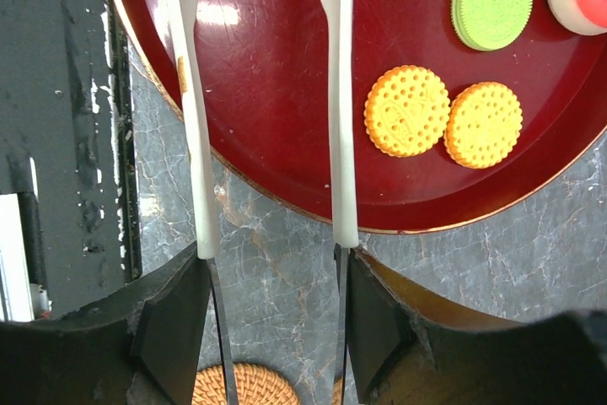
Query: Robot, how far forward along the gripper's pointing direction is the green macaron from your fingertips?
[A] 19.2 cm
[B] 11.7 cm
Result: B
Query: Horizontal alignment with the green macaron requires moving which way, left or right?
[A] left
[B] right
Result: B
